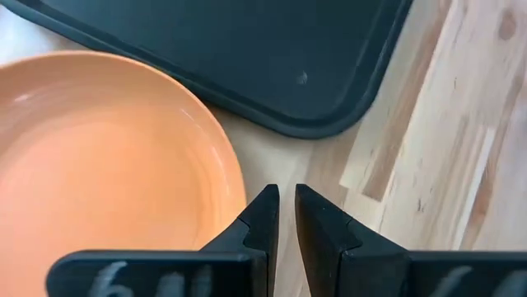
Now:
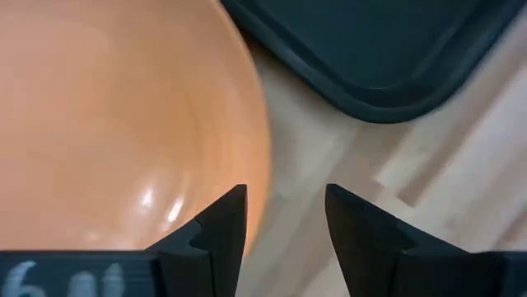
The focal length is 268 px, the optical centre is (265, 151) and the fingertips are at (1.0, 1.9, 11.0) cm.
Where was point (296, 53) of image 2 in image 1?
[247, 106]
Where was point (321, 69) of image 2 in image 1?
[269, 112]
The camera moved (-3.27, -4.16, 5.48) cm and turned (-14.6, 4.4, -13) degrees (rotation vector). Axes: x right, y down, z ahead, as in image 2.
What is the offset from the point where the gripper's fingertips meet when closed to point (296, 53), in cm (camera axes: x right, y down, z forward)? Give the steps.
Match in image 1: (247, 106)
Lens distortion: small
With the camera's turn undone = (247, 106) rotated by (14.6, -4.4, 13) degrees = (244, 25)
Disparity in x = 244 - 296 = -52 px
Pixels from centre = 244 - 265 = -21 px
Depth = (focal length * move right - pixels from centre * move ahead) / disparity = (268 * (-3.27) - (-21) * 5.48) / (-52) = (-876.36 - (-115.08)) / (-52) = -761.28 / (-52) = 14.6 cm
Right of the camera = (x - centre x) * depth / focal length = (296 - 265) * 14.6 / 268 = 1.7 cm
Down from the camera = (y - centre y) * depth / focal length = (53 - 151) * 14.6 / 268 = -5.3 cm
From the fingertips = (right, down, depth) - fingertips = (1.7, -5.3, 14.6) - (1.0, 1.9, 11.0) = (0.7, -7.2, 3.6) cm
Would closing now pinch that exact spot? no
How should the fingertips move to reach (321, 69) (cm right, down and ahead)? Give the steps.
Match in image 1: (269, 112)
Lens distortion: small
With the camera's turn undone = (269, 112) rotated by (14.6, -4.4, 13) degrees = (265, 38)
Disparity in x = 265 - 321 = -56 px
Pixels from centre = 265 - 265 = 0 px
Depth = (focal length * move right - pixels from centre * move ahead) / disparity = (268 * (-3.27) - 0 * 5.48) / (-56) = (-876.36 - 0) / (-56) = -876.36 / (-56) = 15.6 cm
Right of the camera = (x - centre x) * depth / focal length = (321 - 265) * 15.6 / 268 = 3.3 cm
Down from the camera = (y - centre y) * depth / focal length = (69 - 151) * 15.6 / 268 = -4.8 cm
From the fingertips = (right, down, depth) - fingertips = (3.3, -4.8, 15.6) - (1.0, 1.9, 11.0) = (2.3, -6.7, 4.6) cm
Would closing now pinch that exact spot? no
